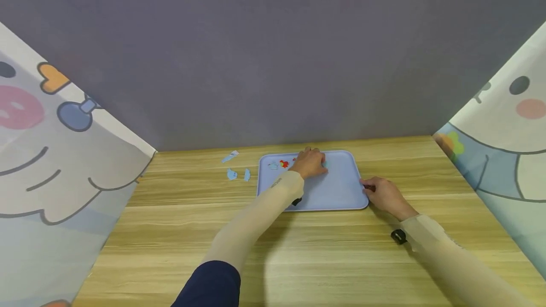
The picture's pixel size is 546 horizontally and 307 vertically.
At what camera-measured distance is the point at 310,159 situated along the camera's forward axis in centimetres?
51.1

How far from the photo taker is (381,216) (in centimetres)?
48.9

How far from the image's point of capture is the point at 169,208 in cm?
57.8

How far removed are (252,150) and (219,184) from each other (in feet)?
0.586

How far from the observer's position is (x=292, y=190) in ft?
1.461

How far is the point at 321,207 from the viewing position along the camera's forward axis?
526 mm

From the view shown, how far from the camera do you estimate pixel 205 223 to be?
20.41 inches

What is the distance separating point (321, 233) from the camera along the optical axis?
47.7cm

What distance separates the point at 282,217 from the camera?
1.724ft

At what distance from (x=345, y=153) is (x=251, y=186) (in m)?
0.323

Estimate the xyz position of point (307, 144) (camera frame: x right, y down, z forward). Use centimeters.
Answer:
(11.7, -3.4, 69.6)

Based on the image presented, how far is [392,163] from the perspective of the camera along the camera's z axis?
22.69 inches

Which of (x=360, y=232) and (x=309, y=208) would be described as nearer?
(x=360, y=232)

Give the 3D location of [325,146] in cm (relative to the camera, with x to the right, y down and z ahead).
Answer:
(17.7, -2.6, 66.7)

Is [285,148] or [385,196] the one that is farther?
[285,148]

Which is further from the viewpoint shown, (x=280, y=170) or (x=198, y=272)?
(x=280, y=170)

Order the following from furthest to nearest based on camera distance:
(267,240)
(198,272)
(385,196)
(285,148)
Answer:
(285,148) > (267,240) > (385,196) > (198,272)

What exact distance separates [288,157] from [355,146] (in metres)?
0.229

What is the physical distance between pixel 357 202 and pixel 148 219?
58.7cm

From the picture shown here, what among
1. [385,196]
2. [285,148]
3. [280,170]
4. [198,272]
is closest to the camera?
[198,272]

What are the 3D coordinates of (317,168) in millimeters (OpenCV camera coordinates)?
(112, 44, 509)

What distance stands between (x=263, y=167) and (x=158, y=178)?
1.190ft

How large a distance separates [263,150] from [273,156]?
0.194 feet
